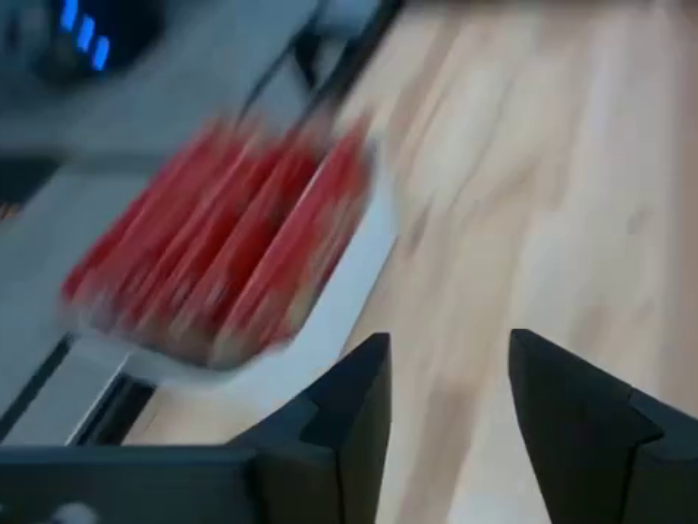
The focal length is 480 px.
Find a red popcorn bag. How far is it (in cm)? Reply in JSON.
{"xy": [274, 303], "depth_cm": 24.6}
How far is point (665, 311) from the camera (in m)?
0.285
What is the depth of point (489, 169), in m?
0.397
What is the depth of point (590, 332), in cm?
28.8
